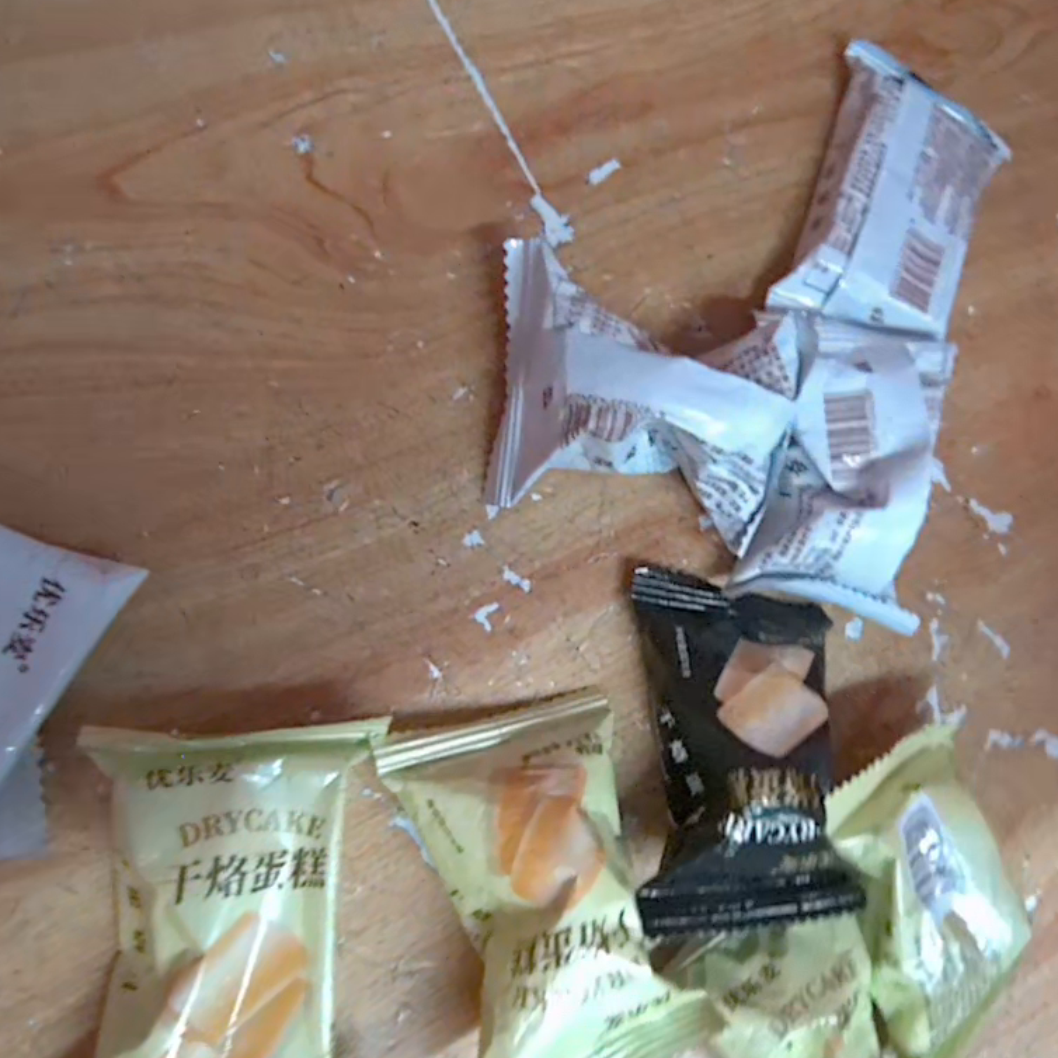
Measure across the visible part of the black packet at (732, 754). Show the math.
Actual span ≈ 7.6 cm
Edge pixels: (713, 586), (753, 926)
Span in the image = √((753 − 713)² + (926 − 586)²) = 342 px
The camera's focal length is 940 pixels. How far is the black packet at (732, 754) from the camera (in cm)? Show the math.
Depth = focal length × actual span ÷ span in the image = 940 × 7.6 ÷ 342 = 20.9 cm
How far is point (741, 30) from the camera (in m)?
0.25
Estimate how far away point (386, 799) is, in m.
0.21
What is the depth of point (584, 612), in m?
0.23
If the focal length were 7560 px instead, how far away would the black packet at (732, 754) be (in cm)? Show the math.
Depth = focal length × actual span ÷ span in the image = 7560 × 7.6 ÷ 342 = 168.0 cm
